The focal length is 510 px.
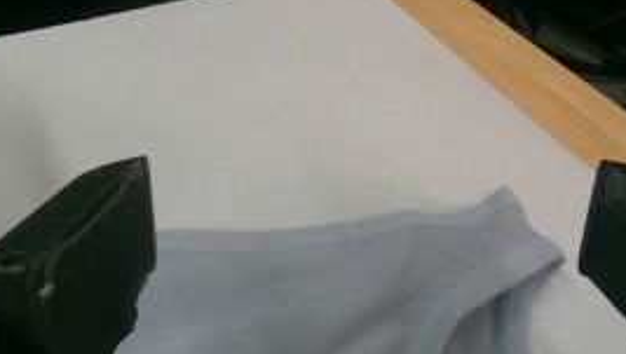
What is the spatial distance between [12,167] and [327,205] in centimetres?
18.6

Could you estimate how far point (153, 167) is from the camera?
306mm

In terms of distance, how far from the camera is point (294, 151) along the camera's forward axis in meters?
0.32

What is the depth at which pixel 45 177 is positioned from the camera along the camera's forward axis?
29.7cm

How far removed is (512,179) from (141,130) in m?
0.23

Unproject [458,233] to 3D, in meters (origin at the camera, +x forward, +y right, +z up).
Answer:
(0.238, 0.067, -0.026)

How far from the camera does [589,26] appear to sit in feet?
4.41

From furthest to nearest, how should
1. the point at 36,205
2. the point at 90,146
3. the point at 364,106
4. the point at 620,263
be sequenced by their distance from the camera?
the point at 364,106, the point at 90,146, the point at 36,205, the point at 620,263

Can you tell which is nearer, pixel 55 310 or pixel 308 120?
pixel 55 310

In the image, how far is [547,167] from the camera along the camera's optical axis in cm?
31.8

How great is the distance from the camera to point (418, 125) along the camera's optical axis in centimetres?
34.0

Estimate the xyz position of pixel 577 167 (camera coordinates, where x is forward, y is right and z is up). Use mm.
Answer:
(319, 167, 6)

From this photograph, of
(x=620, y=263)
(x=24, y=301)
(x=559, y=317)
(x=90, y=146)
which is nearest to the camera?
(x=24, y=301)

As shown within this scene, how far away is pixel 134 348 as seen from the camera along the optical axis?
0.648 feet

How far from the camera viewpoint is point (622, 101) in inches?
52.48

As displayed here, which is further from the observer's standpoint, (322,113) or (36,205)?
(322,113)

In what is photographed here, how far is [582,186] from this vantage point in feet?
1.01

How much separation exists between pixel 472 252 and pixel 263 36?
0.25m

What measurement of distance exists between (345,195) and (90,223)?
0.762 ft

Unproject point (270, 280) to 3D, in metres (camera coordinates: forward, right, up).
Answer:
(0.208, -0.017, -0.041)

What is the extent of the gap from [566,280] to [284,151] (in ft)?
0.57

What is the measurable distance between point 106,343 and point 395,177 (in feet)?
0.81

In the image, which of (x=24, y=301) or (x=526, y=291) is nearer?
(x=24, y=301)
